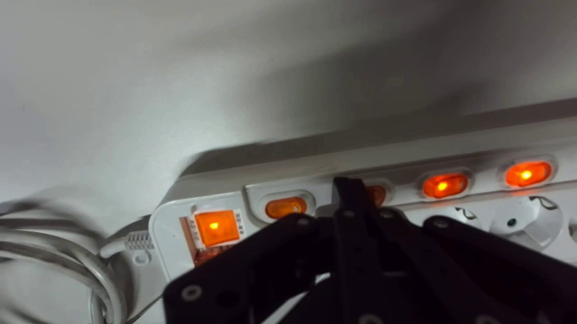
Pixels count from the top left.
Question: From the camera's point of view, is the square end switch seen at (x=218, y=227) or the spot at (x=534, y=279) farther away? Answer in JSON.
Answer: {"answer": "square end switch seen at (x=218, y=227)"}

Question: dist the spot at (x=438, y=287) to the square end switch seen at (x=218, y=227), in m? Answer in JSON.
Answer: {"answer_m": 0.119}

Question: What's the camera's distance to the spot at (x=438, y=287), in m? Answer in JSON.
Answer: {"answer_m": 0.082}

